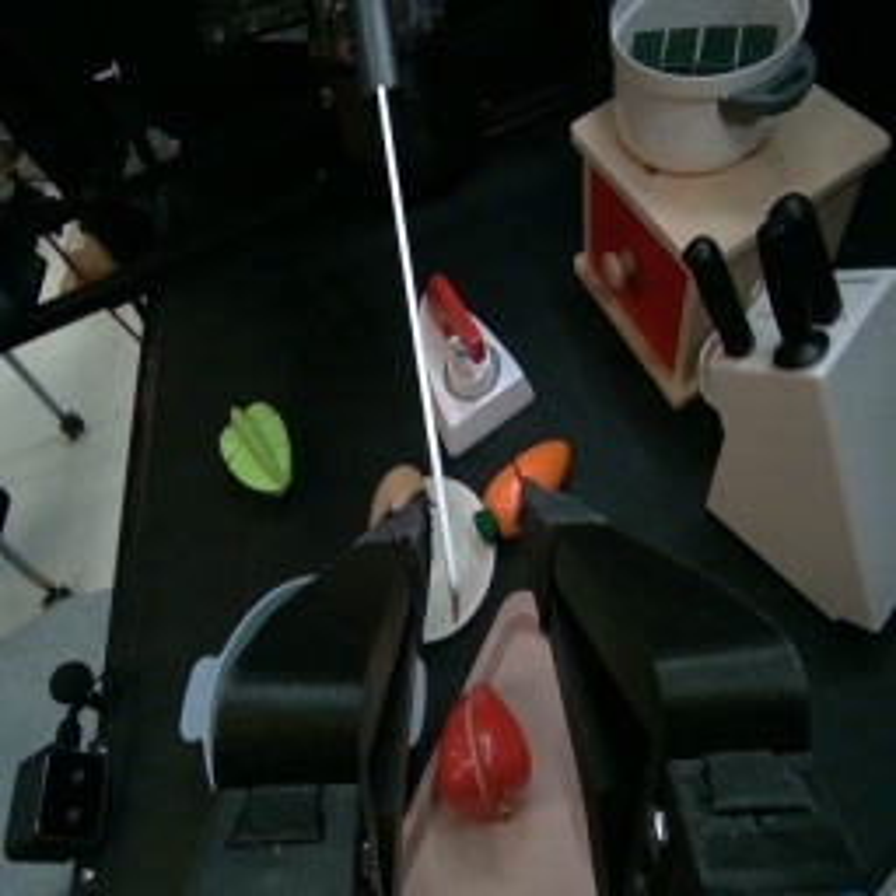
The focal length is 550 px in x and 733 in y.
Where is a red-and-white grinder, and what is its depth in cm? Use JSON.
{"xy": [488, 397], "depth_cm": 43.5}
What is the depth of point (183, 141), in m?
0.698
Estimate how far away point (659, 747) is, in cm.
7.2
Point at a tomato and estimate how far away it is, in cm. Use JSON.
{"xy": [488, 747], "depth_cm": 29.7}
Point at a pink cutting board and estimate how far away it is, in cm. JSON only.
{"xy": [533, 824], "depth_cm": 31.5}
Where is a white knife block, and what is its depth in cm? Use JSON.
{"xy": [813, 404], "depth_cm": 26.5}
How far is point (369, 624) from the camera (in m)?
0.084
